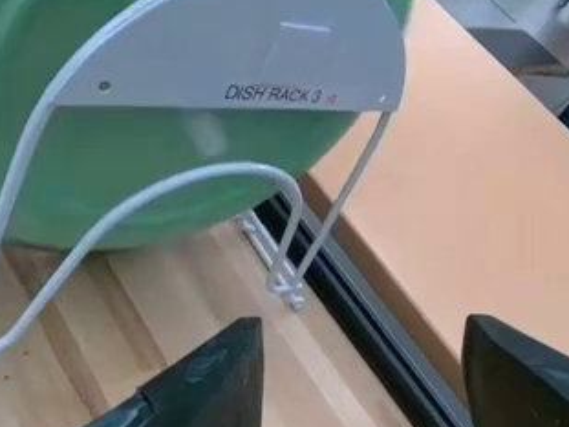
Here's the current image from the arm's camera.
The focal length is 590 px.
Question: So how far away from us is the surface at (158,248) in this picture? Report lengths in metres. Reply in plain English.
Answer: Approximately 0.418 meters.

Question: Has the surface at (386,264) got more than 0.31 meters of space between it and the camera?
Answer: Yes

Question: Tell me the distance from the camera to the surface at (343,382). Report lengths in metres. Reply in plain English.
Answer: Roughly 0.409 meters.

